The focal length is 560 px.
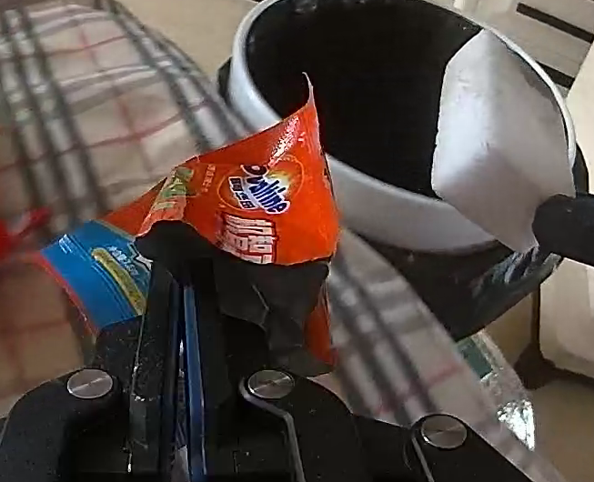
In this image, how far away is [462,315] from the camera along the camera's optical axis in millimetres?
255

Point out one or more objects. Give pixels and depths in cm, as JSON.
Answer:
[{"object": "orange wrapper", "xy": [254, 208], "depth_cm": 11.3}, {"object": "bin", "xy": [382, 208], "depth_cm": 23.3}]

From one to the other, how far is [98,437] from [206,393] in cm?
1.7

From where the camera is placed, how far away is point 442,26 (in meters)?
0.356

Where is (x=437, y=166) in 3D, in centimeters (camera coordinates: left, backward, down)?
(-4.8, -18.3, -2.3)

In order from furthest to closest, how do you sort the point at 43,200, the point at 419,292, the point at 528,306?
the point at 528,306 → the point at 419,292 → the point at 43,200

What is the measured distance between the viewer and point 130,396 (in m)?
0.081

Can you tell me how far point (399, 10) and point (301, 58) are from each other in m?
0.078

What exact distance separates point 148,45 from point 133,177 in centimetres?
9.5

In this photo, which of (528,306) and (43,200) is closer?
(43,200)

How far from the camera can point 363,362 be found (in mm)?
202

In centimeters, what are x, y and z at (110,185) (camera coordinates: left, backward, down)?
(7.8, -22.6, -2.2)

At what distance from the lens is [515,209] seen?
0.180 m

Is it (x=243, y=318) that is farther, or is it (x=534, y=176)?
(x=534, y=176)

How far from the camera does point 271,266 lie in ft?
0.352

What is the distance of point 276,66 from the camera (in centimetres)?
33.2

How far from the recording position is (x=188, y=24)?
1214 mm

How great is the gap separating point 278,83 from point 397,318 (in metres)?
0.184
